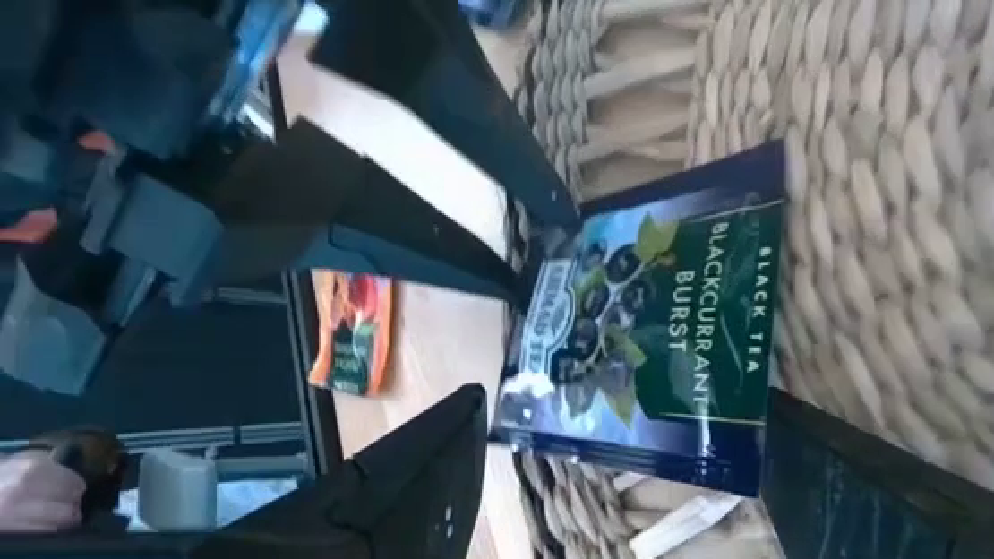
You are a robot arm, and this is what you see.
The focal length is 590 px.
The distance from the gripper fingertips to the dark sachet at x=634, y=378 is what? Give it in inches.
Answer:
About 0.7 in from the dark sachet at x=634, y=378.
